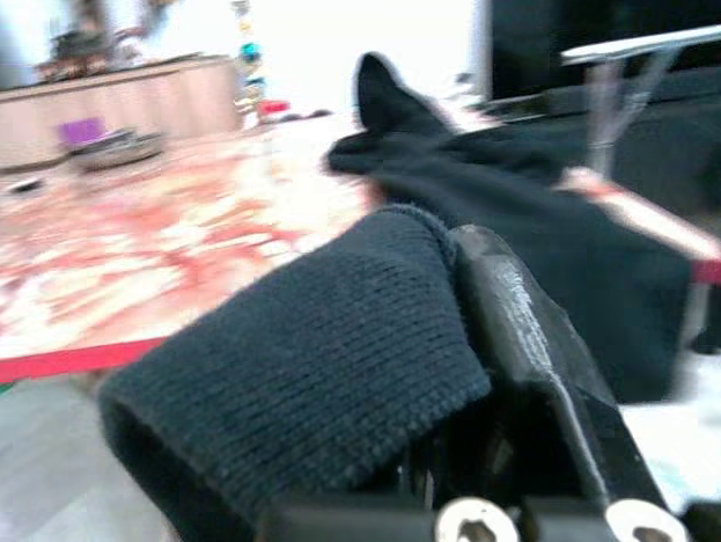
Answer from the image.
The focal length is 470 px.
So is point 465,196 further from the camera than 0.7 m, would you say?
No
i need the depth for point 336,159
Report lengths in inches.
23.2 in or so.
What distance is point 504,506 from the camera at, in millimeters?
Point 504,506 sits about 74 mm away.
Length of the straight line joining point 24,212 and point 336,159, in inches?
~17.2 in
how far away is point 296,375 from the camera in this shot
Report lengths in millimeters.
It's 60 mm away.
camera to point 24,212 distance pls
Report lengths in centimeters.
Somewhere near 63.3 cm.
